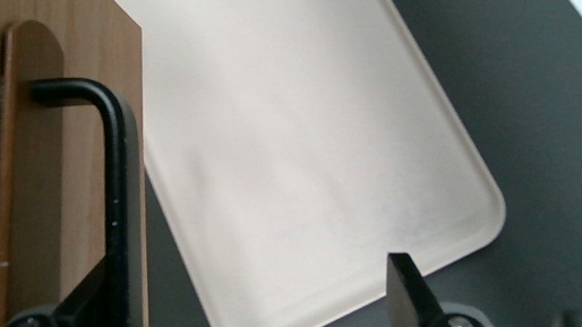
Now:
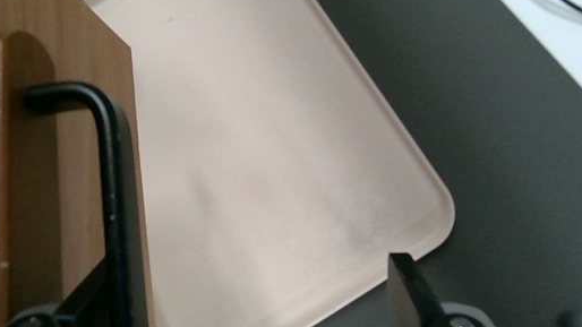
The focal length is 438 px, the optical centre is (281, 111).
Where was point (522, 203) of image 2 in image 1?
[573, 211]
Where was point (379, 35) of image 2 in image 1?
[443, 27]
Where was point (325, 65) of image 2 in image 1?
[385, 52]
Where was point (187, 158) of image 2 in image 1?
[237, 134]
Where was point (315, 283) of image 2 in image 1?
[358, 269]
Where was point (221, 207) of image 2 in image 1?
[269, 186]
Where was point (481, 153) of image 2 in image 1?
[537, 157]
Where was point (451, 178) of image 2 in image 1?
[503, 179]
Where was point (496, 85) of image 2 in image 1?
[559, 89]
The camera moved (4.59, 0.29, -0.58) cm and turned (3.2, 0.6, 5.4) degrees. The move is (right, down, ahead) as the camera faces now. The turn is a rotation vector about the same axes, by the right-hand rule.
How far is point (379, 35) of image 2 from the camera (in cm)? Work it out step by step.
Match in image 1: (443, 27)
Lens distortion: small
Corrected for the turn = (443, 27) rotated by (-3.2, -0.6, -5.4) degrees = (429, 38)
Parallax in x = 429 − 379 = 50 px
Pixels from centre = 429 − 281 = 148 px
Depth = (focal length × move right − pixels from centre × move ahead) / parallax = (438 × 4.59 − 148 × (-0.58)) / 50 = (2010.42 − (-85.84)) / 50 = 2096.26 / 50 = 41.9 cm
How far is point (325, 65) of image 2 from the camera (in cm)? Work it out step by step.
Match in image 1: (385, 52)
Lens distortion: small
Corrected for the turn = (385, 52) rotated by (-3.2, -0.6, -5.4) degrees = (375, 68)
Parallax in x = 375 − 325 = 50 px
Pixels from centre = 375 − 281 = 94 px
Depth = (focal length × move right − pixels from centre × move ahead) / parallax = (438 × 4.59 − 94 × (-0.58)) / 50 = (2010.42 − (-54.52)) / 50 = 2064.94 / 50 = 41.3 cm
